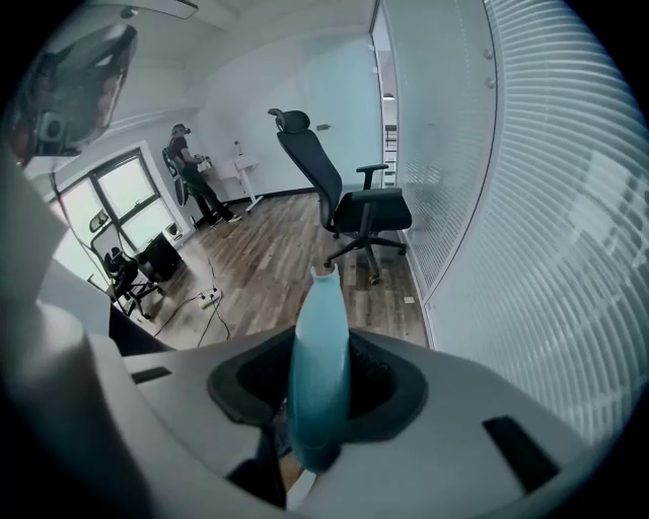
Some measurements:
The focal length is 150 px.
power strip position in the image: <210, 297>
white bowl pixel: Not in this picture
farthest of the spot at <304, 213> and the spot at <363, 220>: The spot at <304, 213>
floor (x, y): <275, 254>
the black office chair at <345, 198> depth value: 1.18 meters
